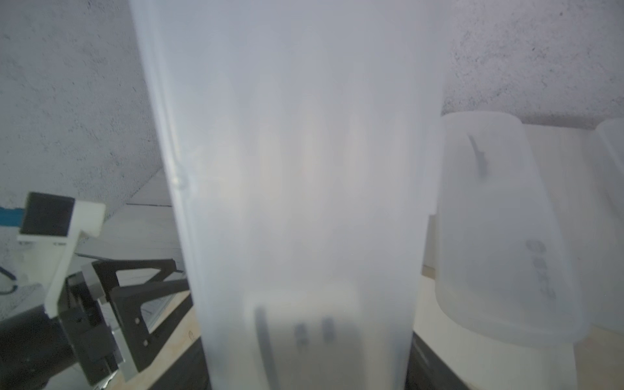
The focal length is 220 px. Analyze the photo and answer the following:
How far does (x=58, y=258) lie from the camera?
17.2 centimetres

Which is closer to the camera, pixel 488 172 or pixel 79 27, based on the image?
pixel 488 172

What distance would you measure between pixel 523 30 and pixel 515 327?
1.126 feet

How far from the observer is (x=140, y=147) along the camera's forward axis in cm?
51.0

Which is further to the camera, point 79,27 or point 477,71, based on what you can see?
point 79,27

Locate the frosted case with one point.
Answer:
[297,168]

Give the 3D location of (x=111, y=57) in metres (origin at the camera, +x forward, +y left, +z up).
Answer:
(0.429, 0.387, 0.270)

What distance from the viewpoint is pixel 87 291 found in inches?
7.30

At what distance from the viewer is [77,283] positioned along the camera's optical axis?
0.604 feet

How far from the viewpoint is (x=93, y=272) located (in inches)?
7.81

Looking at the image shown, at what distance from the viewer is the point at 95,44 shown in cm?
40.7

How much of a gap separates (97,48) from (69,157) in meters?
0.198

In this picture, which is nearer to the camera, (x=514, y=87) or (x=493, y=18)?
(x=493, y=18)

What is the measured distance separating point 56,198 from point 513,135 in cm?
42.0

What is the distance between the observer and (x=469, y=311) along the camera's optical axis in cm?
14.1

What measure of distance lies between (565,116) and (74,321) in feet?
1.968

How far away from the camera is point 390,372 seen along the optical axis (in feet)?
0.227

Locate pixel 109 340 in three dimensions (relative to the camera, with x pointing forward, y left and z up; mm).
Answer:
(167, 153, -97)
